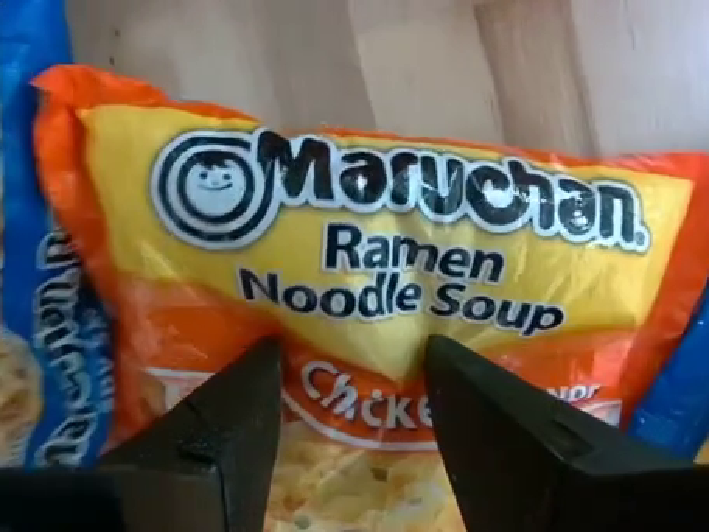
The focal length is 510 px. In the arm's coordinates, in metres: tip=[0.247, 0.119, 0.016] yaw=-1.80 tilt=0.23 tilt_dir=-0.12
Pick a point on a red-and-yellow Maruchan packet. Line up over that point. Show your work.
Red-and-yellow Maruchan packet: at (353, 241)
Where the gripper would land: (368, 366)
Offset right in the picture ~ -0.004 m
Offset up in the picture ~ 0.027 m
Picture right, in the arm's axes = (cos(yaw), sin(yaw)) = (cos(-1.80), sin(-1.80)) = (-0.227, -0.974)
Picture up, in the arm's axes = (-sin(yaw), cos(yaw)) = (0.974, -0.227)
Move = offset right * picture right + offset up * picture up = -0.004 * (-0.227, -0.974) + 0.027 * (0.974, -0.227) = (0.027, -0.002) m
New position = tip + move = (0.247, 0.119) + (0.027, -0.002) = (0.274, 0.117) m
Distance to move = sqrt(0.027**2 + (-0.002)**2) = 0.027 m
Already lined up (within 0.02 m)? 0.027 >= 0.02, so no
